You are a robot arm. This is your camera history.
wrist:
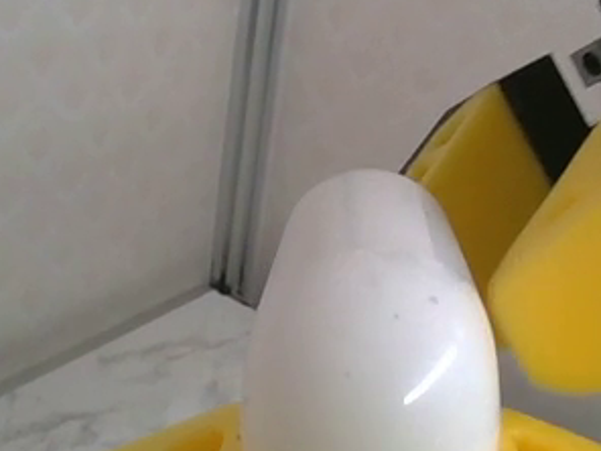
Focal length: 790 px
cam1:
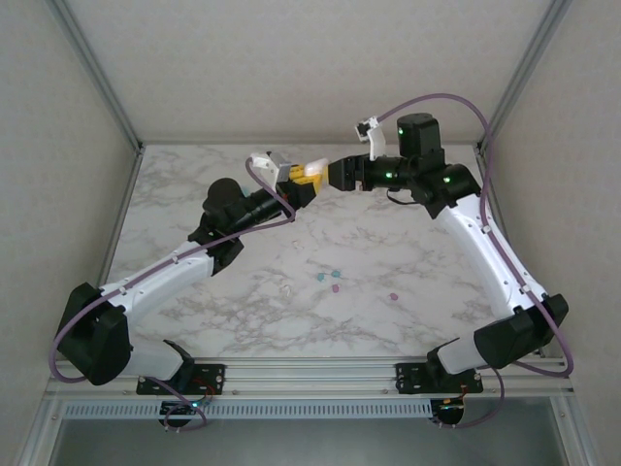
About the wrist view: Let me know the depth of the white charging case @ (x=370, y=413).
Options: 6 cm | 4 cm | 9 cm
6 cm
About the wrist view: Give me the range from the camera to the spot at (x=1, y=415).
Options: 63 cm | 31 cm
63 cm
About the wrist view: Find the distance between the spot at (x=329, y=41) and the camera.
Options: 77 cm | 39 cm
77 cm
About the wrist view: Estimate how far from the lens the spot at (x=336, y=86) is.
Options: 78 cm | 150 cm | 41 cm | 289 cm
78 cm
